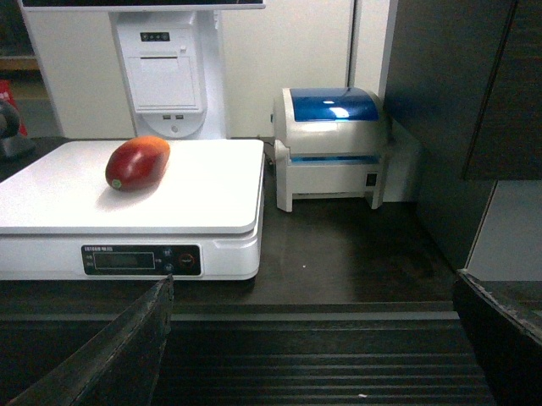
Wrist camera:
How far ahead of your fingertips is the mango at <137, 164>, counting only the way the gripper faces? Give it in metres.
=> Around 0.292 m to go.
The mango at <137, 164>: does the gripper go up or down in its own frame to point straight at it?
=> Move the gripper down.
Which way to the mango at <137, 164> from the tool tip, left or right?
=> Left, as far as I can tell.
